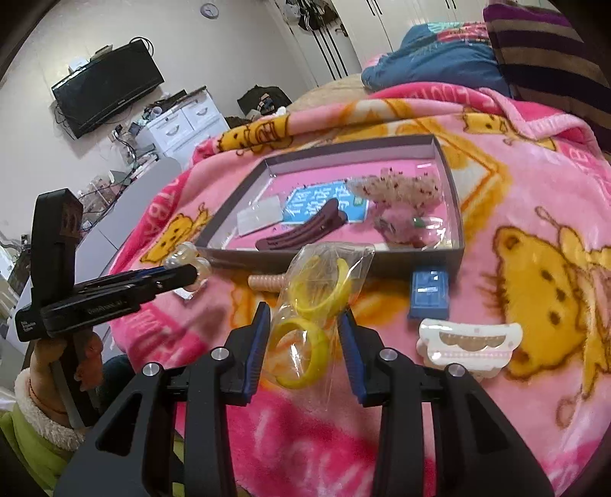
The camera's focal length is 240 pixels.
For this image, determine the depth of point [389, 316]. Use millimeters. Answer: 174 millimeters
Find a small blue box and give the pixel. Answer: [430, 295]
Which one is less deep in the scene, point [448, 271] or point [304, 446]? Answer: point [304, 446]
